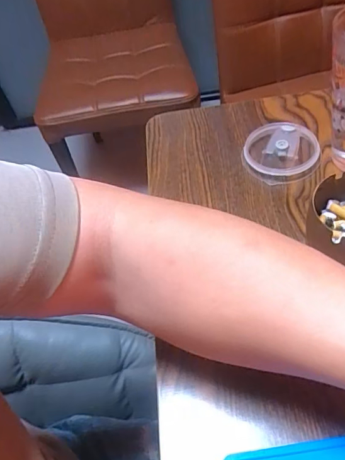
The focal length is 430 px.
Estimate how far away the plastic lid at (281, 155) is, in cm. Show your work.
Endpoints: (242, 151), (320, 151)
Real span ≈ 8.4 cm
Apparent span = 320 - 242 = 78 px
Distance from the camera = focal length × real span / apparent span = 430 × 8.4 / 78 = 46.3 cm
